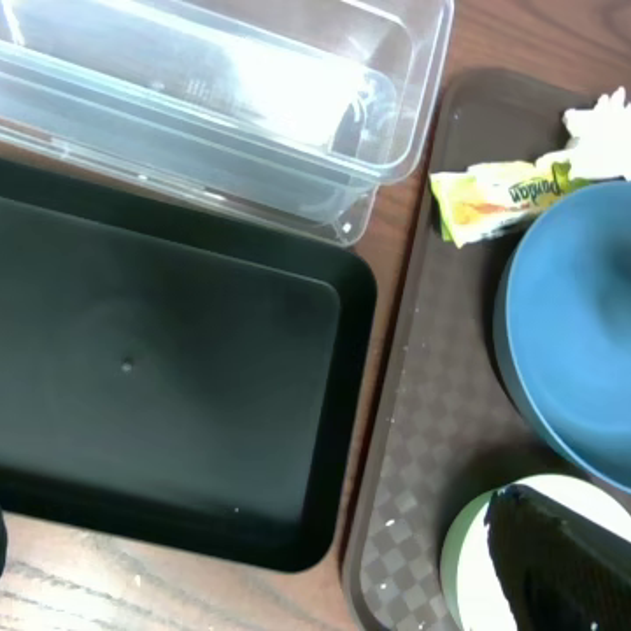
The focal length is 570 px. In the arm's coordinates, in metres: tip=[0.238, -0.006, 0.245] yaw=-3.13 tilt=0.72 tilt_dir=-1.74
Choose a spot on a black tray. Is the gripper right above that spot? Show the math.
Black tray: pixel (104, 370)
Where the gripper would land: (174, 475)
Gap right in the image ≈ -0.045 m
Gap up in the image ≈ 0.061 m
Image right, in the arm's axes = (cos(yaw), sin(yaw)) = (cos(-3.13), sin(-3.13)) = (-1.000, -0.012)
Image up, in the arm's axes = (-sin(yaw), cos(yaw)) = (0.012, -1.000)
Move = gap right × image right + gap up × image up = -0.045 × (-1.000, -0.012) + 0.061 × (0.012, -1.000) = (0.046, -0.060) m
Target = tip + move = (0.238, -0.006) + (0.046, -0.060) = (0.284, -0.066) m
Length of the move = √(0.046² + (-0.060)²) = 0.076 m
Lined up (within 0.02 m)? 0.076 ≥ 0.02, so no
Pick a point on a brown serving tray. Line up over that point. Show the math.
Brown serving tray: pixel (454, 444)
Where the gripper would land: (174, 475)
Gap right in the image ≈ 0.176 m
Gap up in the image ≈ 0.021 m
Image right, in the arm's axes = (cos(yaw), sin(yaw)) = (cos(-3.13), sin(-3.13)) = (-1.000, -0.012)
Image up, in the arm's axes = (-sin(yaw), cos(yaw)) = (0.012, -1.000)
Move = gap right × image right + gap up × image up = 0.176 × (-1.000, -0.012) + 0.021 × (0.012, -1.000) = (-0.176, -0.023) m
Target = tip + move = (0.238, -0.006) + (-0.176, -0.023) = (0.062, -0.029) m
Length of the move = √((-0.176)² + (-0.023)²) = 0.177 m
Lined up before moving (within 0.02 m)? 0.177 ≥ 0.02, so no
